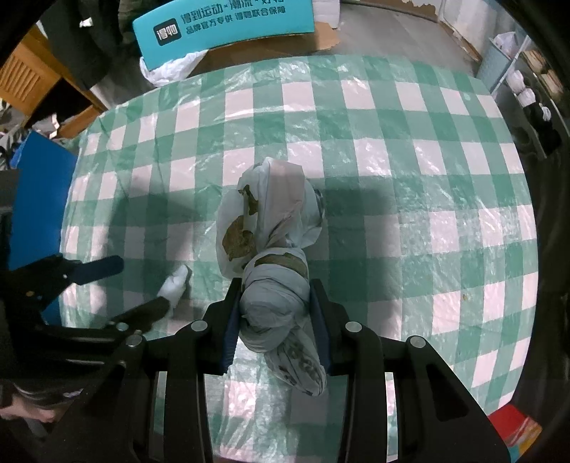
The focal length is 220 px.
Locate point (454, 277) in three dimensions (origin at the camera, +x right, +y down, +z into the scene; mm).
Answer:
(152, 41, 138)

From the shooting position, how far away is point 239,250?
0.107m

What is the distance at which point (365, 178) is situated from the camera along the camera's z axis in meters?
0.170

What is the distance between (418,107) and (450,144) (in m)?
0.049

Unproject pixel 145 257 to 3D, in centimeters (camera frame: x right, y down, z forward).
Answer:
(-12.9, 2.7, 18.9)

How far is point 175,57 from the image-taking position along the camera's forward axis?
0.303 metres

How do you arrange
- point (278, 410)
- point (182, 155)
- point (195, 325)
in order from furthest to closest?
point (182, 155)
point (278, 410)
point (195, 325)

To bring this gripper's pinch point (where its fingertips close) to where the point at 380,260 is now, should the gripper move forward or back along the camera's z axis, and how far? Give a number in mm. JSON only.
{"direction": "forward", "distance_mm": 28}

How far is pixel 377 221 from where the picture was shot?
16.3 centimetres

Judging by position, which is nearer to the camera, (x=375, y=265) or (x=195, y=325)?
(x=195, y=325)

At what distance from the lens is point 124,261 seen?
0.190 meters

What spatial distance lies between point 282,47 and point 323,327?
0.483 m

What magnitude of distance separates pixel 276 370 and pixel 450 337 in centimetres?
15.2

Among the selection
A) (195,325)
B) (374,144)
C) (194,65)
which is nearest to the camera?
(195,325)

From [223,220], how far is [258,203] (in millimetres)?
20

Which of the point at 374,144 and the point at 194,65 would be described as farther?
the point at 194,65

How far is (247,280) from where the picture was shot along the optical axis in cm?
10.0

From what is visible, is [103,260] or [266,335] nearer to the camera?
[266,335]

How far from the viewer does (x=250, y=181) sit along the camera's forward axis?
0.117m

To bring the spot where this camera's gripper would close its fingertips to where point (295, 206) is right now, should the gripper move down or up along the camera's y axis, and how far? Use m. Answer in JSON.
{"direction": "up", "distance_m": 0.049}

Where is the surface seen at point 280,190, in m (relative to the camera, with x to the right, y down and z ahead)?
(0.002, -0.021, 0.114)

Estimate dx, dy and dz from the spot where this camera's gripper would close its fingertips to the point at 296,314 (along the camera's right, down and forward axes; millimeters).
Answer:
(8, 2, -34)

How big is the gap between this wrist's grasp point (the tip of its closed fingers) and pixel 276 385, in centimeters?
8.8

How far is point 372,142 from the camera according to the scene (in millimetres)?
171

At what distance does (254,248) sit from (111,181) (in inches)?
8.81

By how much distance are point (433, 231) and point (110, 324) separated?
0.803 ft

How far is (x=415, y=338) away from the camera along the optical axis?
2.50 inches
